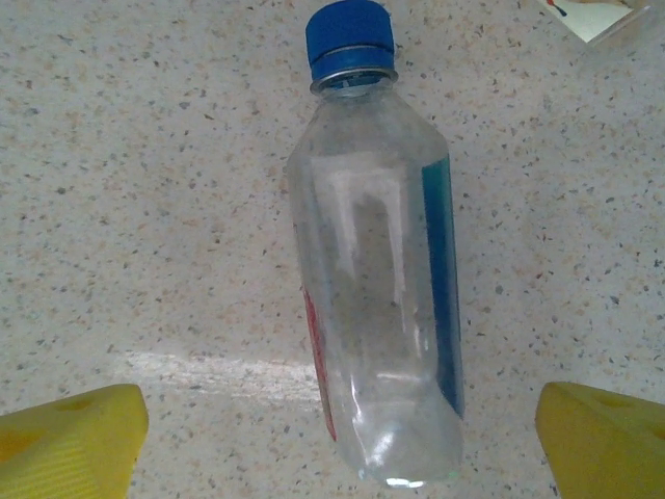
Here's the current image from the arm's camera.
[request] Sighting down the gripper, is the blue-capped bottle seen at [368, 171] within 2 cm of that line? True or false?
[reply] false
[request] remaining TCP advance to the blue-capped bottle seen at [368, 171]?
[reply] roughly 5.2 cm
